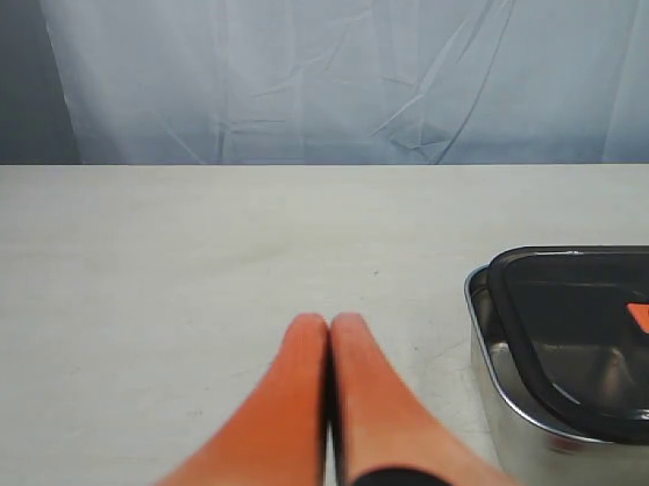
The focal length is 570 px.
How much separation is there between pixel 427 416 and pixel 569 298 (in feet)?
0.965

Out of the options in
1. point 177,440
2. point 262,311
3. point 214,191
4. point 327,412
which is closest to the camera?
point 327,412

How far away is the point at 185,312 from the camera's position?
17.79 inches

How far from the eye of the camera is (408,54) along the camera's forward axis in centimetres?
67.8

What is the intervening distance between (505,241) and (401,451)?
500mm

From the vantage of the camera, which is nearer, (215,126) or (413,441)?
(413,441)

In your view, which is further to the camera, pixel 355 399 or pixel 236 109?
pixel 236 109

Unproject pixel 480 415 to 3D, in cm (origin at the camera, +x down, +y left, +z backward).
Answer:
(10.6, -9.7, -36.5)

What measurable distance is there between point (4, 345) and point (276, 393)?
1.326 ft

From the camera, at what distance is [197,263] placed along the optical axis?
0.509 m

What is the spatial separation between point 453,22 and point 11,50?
53.1 centimetres

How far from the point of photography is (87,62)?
69.2 cm

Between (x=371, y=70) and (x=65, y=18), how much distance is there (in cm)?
36.7

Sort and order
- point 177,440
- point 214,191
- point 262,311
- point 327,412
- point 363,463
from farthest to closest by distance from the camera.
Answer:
point 214,191 → point 262,311 → point 177,440 → point 327,412 → point 363,463

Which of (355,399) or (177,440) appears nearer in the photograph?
(355,399)

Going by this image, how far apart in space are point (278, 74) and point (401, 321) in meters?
0.387

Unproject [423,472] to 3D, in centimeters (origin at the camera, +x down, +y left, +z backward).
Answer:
(2.6, -1.1, -6.7)

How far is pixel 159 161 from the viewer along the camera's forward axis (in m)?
0.763

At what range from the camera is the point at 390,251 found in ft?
1.728

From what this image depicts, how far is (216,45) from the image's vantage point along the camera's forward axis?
678mm

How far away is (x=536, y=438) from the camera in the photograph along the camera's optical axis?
11.33 inches

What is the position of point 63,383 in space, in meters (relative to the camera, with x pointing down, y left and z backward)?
(0.092, 0.173, -0.389)

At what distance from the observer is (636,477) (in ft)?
0.972
